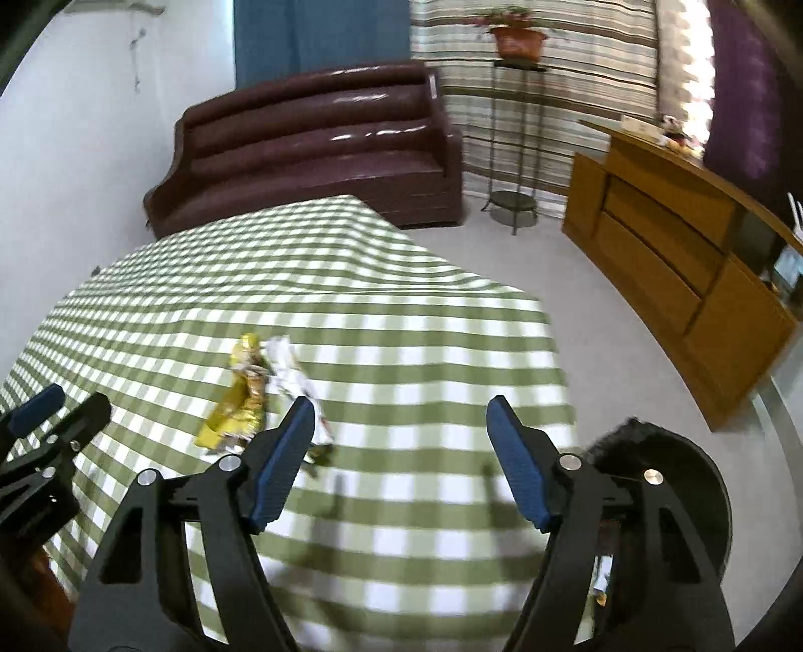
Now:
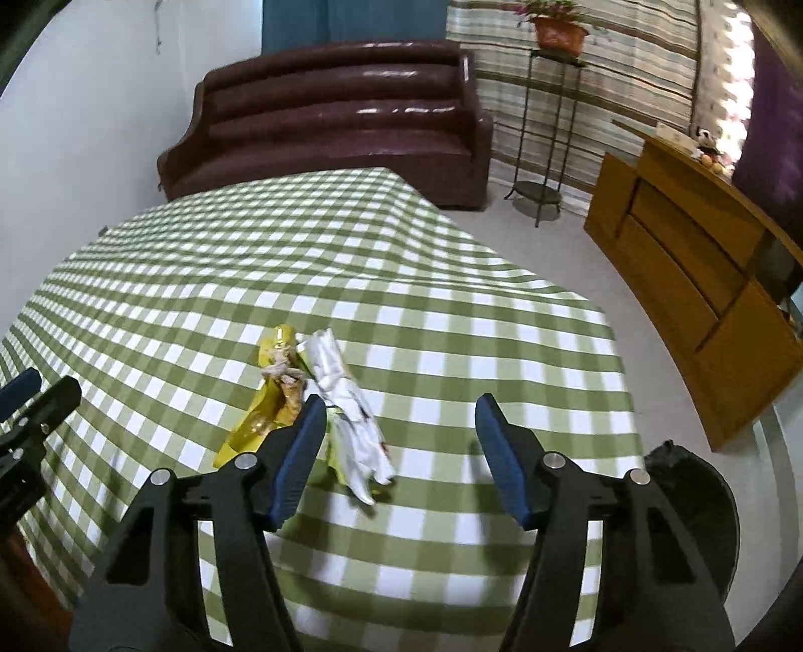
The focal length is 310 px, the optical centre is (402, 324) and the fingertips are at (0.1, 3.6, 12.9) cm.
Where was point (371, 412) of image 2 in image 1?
[312, 393]
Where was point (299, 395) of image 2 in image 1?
[261, 386]
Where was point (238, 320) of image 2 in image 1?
[218, 336]
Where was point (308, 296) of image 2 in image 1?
[272, 311]
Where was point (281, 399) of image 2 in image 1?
[246, 390]
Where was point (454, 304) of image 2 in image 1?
[391, 307]
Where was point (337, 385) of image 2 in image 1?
[288, 375]
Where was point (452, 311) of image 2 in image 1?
[389, 312]
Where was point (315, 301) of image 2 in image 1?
[277, 315]
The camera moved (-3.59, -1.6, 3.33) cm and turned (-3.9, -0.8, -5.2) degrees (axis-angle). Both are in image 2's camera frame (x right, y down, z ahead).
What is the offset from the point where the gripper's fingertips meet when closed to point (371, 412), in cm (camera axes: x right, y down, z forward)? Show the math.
Match in image 1: (312, 393)
Lens distortion: small
Corrected for the turn = (312, 393) rotated by (3.9, 0.8, 5.2) degrees = (313, 363)
Disparity in x = 313 - 371 = -58 px
Pixels from centre = 313 - 402 = -89 px
Depth = (focal length * move right - pixels from centre * move ahead) / disparity = (310 * (-3.59) - (-89) * 3.33) / (-58) = (-1112.9 - (-296.37)) / (-58) = -816.53 / (-58) = 14.1 cm
Right of the camera = (x - centre x) * depth / focal length = (371 - 402) * 14.1 / 310 = -1.4 cm
Down from the camera = (y - centre y) * depth / focal length = (412 - 324) * 14.1 / 310 = 4.0 cm
From the fingertips = (right, down, depth) - fingertips = (-1.4, 4.0, 14.1) - (0.1, 3.6, 12.9) = (-1.5, 0.4, 1.2) cm
Between the fingers? maybe
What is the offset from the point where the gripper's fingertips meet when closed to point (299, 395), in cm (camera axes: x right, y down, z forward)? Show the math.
Match in image 1: (261, 386)
Lens distortion: small
Corrected for the turn = (261, 386) rotated by (3.9, 0.8, 5.2) degrees = (264, 351)
Disparity in y = 351 - 395 = -44 px
Pixels from centre = 351 - 324 = 27 px
Depth = (focal length * move down - pixels from centre * move ahead) / disparity = (310 * (-1.6) - 27 * 3.33) / (-44) = (-496 - 89.91) / (-44) = -585.91 / (-44) = 13.3 cm
Right of the camera ~ -4.7 cm
Down from the camera ~ 3.2 cm
From the fingertips = (right, down, depth) - fingertips = (-4.7, 3.2, 13.3) - (0.1, 3.6, 12.9) = (-4.8, -0.4, 0.4) cm
Between the fingers? maybe
